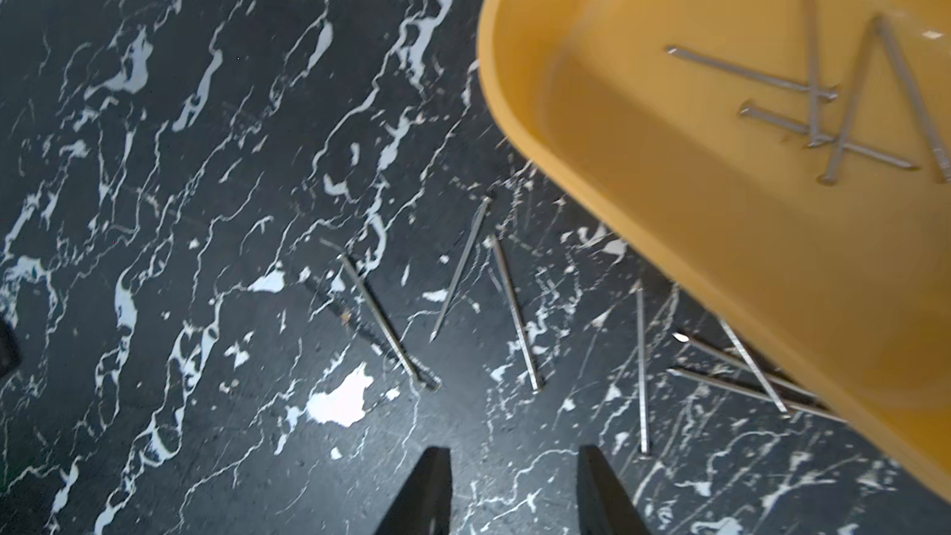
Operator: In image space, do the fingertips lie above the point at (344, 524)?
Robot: yes
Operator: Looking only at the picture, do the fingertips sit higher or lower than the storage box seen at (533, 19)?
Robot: lower
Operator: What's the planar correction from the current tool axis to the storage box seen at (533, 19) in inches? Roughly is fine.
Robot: 0 right; 3 up
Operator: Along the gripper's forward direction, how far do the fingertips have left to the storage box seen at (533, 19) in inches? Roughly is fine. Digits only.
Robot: 5
